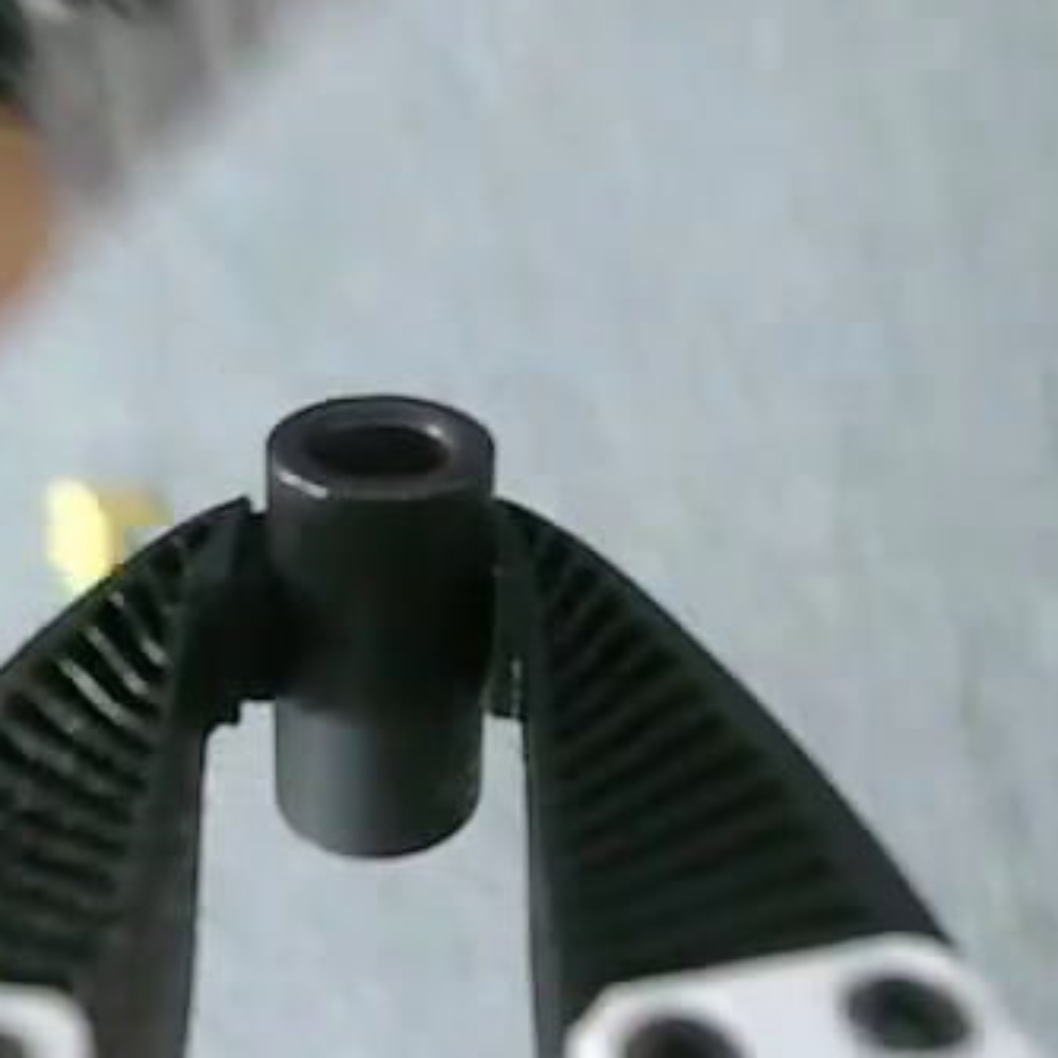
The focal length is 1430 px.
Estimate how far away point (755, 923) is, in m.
0.088
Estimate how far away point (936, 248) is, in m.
0.301
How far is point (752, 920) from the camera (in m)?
0.088
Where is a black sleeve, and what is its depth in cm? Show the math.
Pixel: (378, 704)
Edge pixels: (380, 397), (380, 856)
Span in the image = 856 − 397 = 459 px
Actual span ≈ 4.3 cm
Distance from the camera = focal length × actual span / span in the image = 1430 × 4.3 / 459 = 13.4 cm
